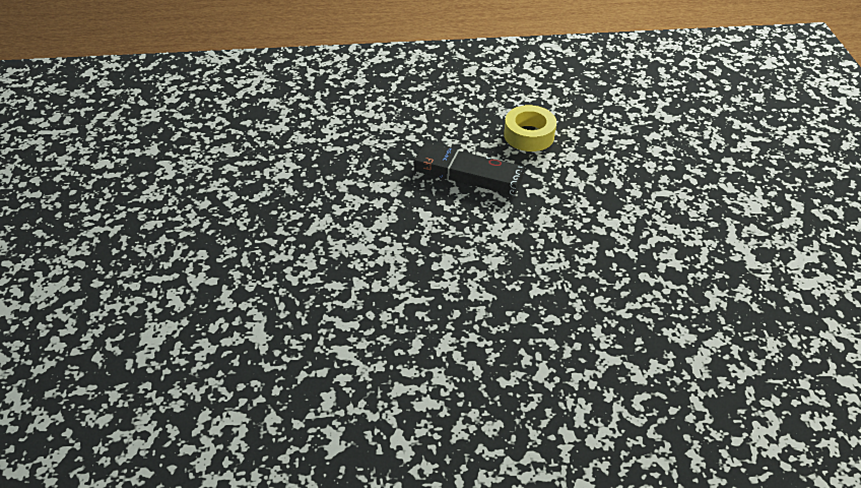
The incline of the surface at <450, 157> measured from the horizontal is 0 degrees.
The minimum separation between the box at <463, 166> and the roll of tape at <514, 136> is 1.5 in.
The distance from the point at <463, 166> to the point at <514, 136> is 2.8 in.
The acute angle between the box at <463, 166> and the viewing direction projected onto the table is 70 degrees.
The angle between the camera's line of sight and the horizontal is 46 degrees.
